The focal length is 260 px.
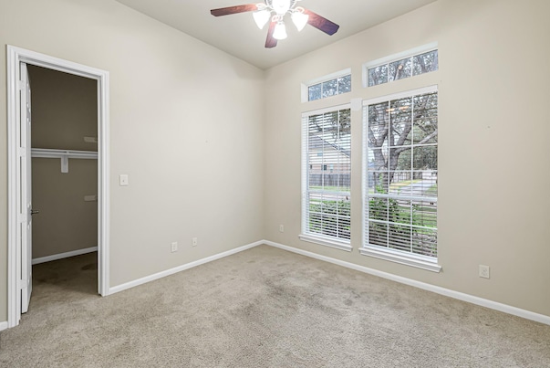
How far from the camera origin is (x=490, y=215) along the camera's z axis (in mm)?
2502

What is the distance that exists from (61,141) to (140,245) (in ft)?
7.66

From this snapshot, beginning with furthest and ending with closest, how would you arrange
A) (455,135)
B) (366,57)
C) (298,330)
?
1. (366,57)
2. (455,135)
3. (298,330)

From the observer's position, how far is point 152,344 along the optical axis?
2.01 meters

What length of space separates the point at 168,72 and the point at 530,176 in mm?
3955

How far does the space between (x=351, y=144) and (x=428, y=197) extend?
1126 mm

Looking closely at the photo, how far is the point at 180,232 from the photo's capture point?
3.48 metres

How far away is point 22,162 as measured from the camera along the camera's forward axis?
230 cm

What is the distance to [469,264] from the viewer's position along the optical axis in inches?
104

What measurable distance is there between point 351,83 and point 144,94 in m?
2.60

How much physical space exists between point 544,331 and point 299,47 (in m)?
3.99

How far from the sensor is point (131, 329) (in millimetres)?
2198

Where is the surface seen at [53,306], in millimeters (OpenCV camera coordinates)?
(-2121, 1169, 2535)

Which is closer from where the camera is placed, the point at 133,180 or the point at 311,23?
the point at 311,23

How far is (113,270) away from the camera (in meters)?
2.85

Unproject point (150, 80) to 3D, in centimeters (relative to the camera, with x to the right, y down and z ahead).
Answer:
(-148, -122, 309)

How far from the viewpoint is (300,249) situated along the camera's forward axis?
13.6ft

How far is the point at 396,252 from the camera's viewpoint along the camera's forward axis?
3187 mm

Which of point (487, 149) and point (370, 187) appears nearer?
point (487, 149)

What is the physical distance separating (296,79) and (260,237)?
272 centimetres

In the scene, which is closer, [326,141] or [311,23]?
[311,23]

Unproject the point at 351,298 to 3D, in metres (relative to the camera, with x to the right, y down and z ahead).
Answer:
(0.80, 1.19, 2.73)

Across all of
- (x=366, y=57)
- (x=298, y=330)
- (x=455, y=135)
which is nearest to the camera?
(x=298, y=330)
